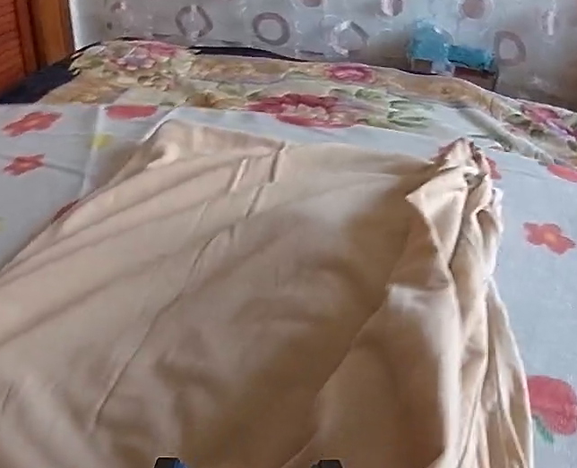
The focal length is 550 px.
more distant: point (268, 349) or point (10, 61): point (10, 61)
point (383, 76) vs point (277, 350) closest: point (277, 350)
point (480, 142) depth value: 118 centimeters
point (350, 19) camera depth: 205 centimeters
